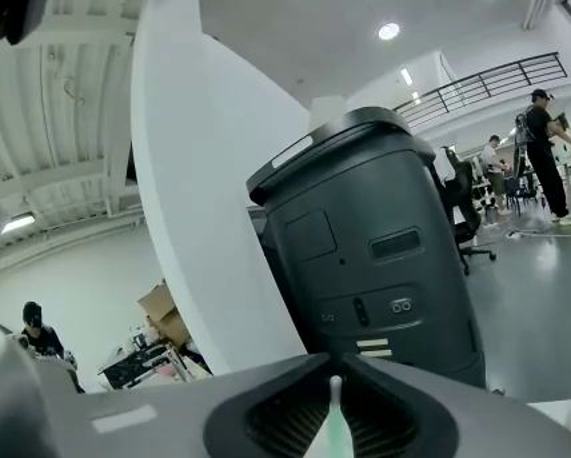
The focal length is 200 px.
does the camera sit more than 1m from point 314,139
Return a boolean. False
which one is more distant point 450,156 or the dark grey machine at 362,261 Point 450,156
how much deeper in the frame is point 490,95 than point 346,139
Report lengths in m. 2.40m
